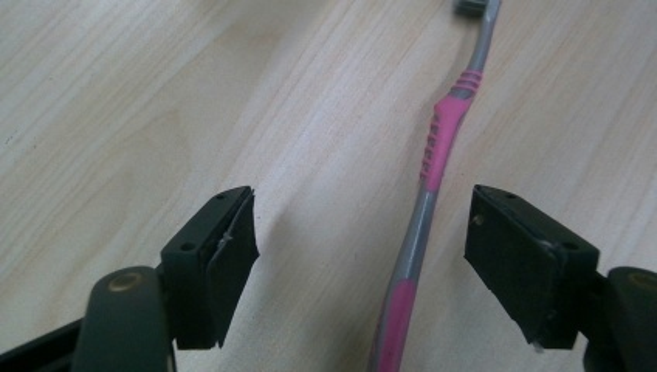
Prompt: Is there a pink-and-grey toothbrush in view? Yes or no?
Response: Yes

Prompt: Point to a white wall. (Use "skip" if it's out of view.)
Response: skip

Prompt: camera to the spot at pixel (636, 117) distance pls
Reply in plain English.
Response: About 0.133 m from the camera.

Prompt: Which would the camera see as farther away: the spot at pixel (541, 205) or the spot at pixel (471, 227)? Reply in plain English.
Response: The spot at pixel (541, 205) is deeper.

